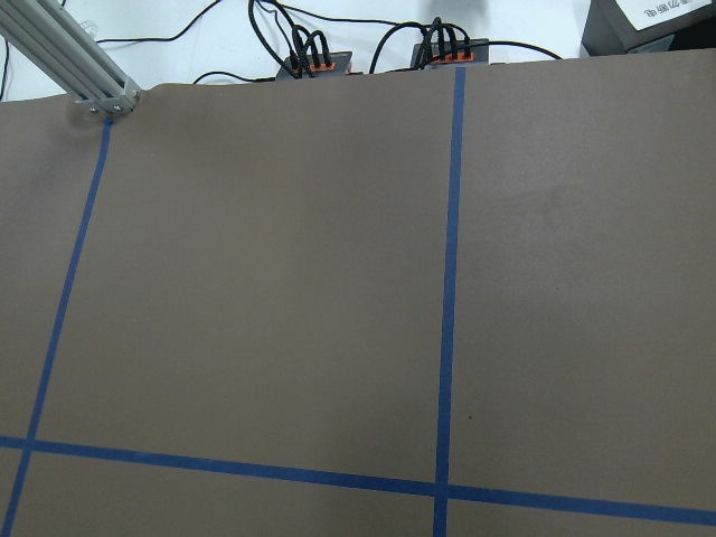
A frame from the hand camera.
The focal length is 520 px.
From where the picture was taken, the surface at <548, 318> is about 43.0 cm away.
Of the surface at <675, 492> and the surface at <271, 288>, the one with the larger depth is the surface at <271, 288>.
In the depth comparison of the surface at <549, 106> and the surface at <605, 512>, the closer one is the surface at <605, 512>.
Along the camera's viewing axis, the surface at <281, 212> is 51.8 cm out.
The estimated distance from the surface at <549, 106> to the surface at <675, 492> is 34.1 cm.
